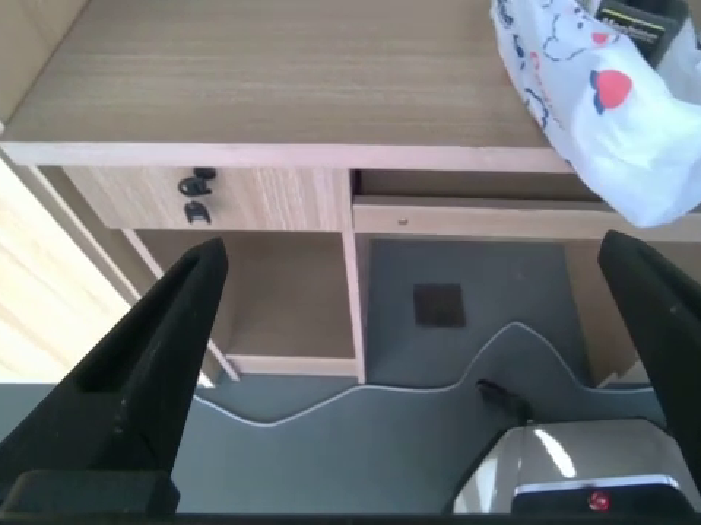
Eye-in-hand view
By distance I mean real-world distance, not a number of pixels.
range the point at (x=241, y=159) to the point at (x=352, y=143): 0.109 m
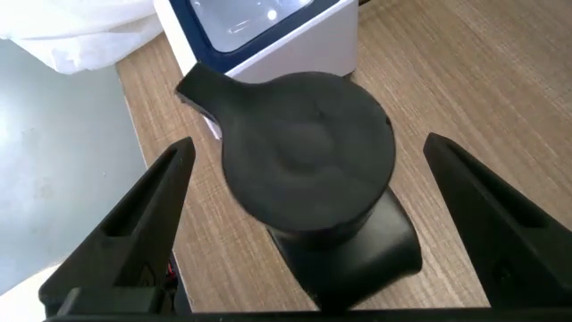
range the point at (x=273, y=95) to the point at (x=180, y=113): 0.189 m
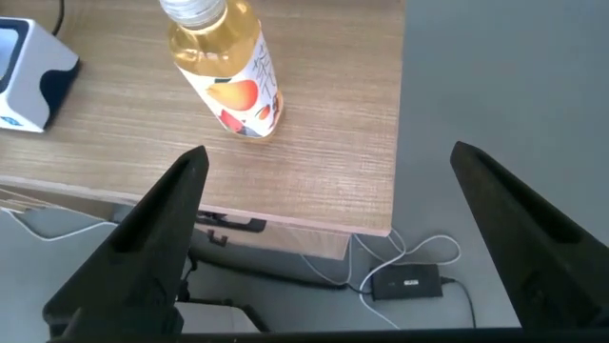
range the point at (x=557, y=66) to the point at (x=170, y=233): 1.562 m
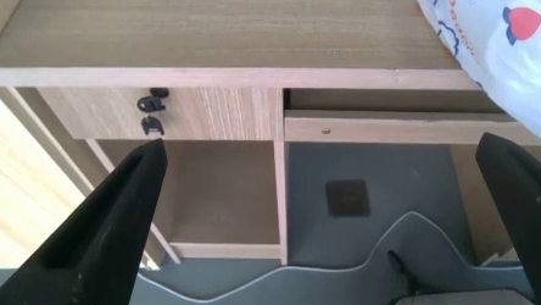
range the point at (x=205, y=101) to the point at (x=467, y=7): 0.308 m
